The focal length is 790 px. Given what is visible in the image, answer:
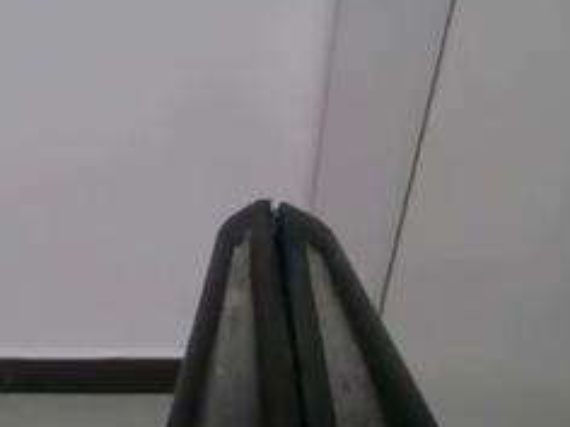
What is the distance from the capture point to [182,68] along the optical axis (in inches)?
31.17

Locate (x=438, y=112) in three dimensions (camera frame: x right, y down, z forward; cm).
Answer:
(9.3, -6.2, 50.2)

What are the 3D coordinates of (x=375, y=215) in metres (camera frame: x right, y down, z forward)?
(0.067, 0.003, 0.615)

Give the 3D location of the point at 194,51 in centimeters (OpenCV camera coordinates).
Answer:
(-9.1, -15.9, 78.2)

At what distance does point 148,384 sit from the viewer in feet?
3.559

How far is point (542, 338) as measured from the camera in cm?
66.6

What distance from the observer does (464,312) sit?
63.1cm

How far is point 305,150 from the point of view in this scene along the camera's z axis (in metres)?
0.870

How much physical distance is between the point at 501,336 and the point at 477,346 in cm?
2.1

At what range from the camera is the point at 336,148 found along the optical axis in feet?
2.482

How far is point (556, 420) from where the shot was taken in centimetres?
75.1

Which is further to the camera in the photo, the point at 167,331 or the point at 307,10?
the point at 167,331

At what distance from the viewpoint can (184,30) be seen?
0.766 meters

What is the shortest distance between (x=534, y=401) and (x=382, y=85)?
13.09 inches

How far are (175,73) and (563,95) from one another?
40.9 centimetres

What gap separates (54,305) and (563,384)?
23.98 inches

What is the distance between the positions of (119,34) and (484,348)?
1.459 ft

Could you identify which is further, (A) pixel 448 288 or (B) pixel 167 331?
(B) pixel 167 331

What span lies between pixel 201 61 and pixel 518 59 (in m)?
0.381

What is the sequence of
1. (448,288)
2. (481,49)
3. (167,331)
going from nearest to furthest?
1. (481,49)
2. (448,288)
3. (167,331)

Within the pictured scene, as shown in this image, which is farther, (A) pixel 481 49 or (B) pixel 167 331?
(B) pixel 167 331

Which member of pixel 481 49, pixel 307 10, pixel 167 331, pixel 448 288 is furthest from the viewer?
pixel 167 331

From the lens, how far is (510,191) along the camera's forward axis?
55.3cm
